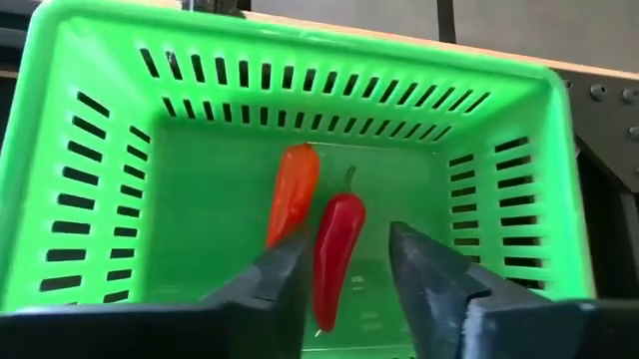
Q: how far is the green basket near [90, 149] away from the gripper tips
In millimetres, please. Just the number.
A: 88
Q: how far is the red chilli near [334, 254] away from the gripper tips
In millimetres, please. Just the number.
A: 20
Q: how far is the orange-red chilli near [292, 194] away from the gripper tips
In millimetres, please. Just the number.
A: 30
